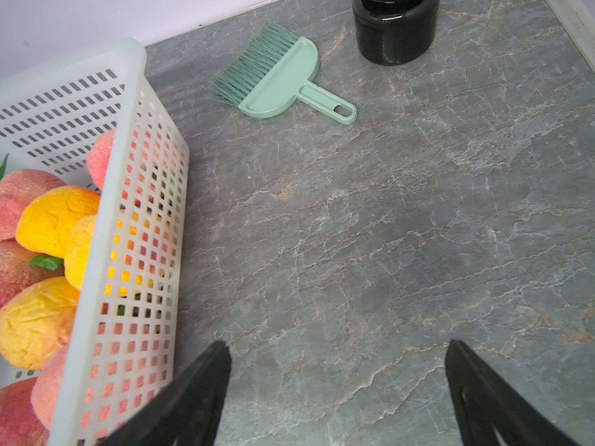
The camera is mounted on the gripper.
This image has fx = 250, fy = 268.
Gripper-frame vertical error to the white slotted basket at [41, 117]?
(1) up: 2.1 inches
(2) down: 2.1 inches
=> 1
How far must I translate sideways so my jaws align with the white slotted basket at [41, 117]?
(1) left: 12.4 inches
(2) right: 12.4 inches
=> 1
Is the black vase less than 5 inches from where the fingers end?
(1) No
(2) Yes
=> 1
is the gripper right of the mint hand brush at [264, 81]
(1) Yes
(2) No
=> 1
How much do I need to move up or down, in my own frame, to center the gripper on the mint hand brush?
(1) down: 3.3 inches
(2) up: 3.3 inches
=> 2
